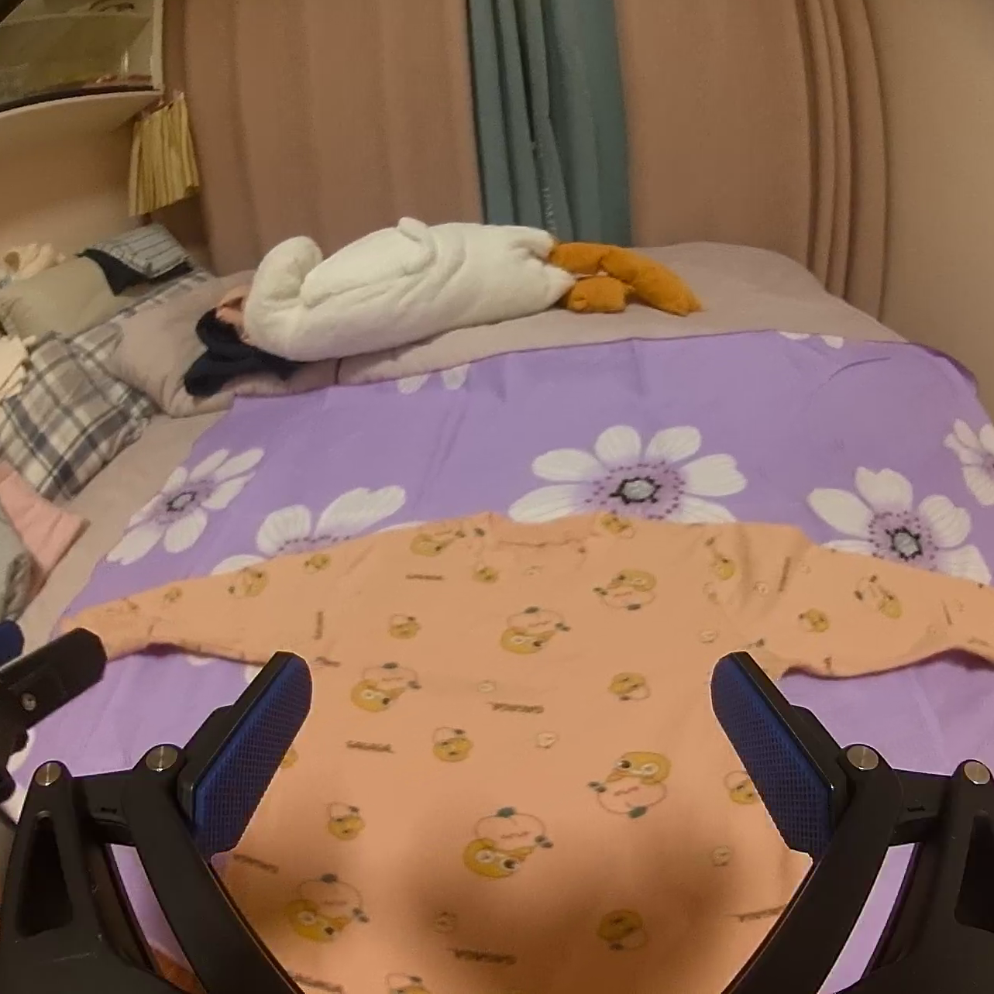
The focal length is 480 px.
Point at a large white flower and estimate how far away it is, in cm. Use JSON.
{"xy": [656, 481], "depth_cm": 48.1}
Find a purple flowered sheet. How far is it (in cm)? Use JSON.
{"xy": [871, 446], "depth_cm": 48.4}
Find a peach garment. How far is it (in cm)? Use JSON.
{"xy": [510, 792], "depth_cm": 25.2}
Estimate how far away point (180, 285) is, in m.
1.007
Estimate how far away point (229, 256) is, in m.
1.285
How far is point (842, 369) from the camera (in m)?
0.553
